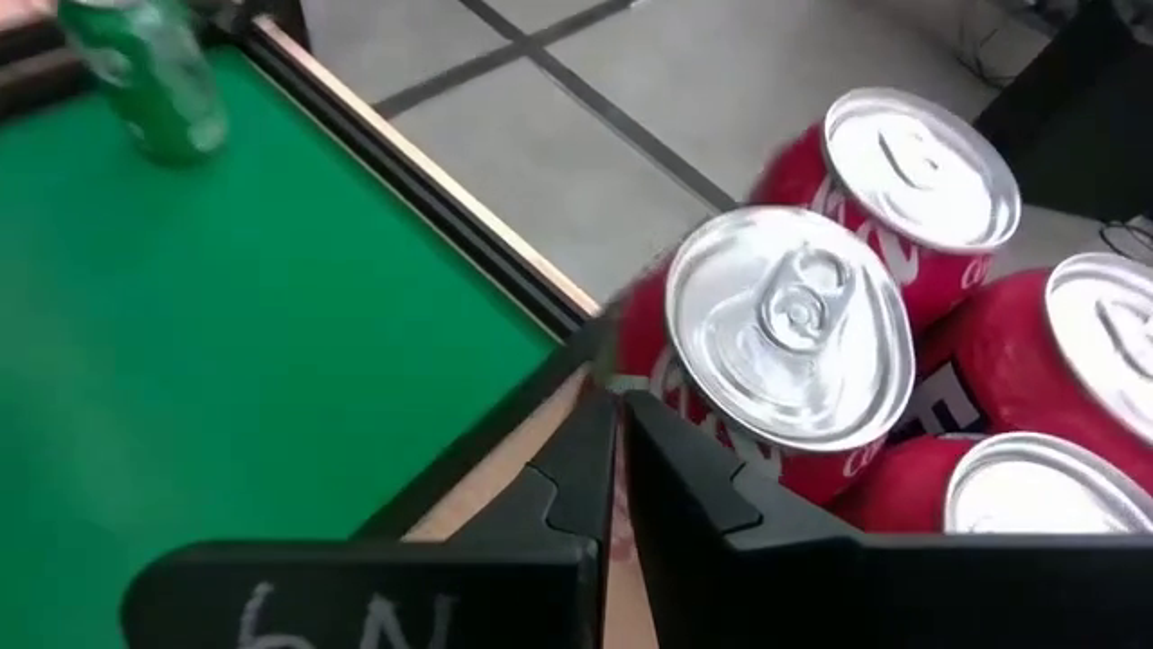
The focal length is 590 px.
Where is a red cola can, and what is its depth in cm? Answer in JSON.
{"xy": [1018, 484], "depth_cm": 10.8}
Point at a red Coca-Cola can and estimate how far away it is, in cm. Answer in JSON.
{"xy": [766, 341], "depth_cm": 11.1}
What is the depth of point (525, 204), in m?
1.54
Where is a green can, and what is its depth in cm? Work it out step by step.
Location: (130, 35)
Edge pixels: (109, 94), (193, 39)
Apparent size = √((193 - 109)² + (94 - 39)²) = 100 px
True size ≈ 6.2 cm
Distance from the camera = focal length × true size / apparent size = 590 × 6.2 / 100 = 36.6 cm
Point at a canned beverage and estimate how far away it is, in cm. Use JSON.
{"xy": [890, 168], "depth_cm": 14.6}
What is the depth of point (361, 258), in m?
0.41
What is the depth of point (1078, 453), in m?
0.11
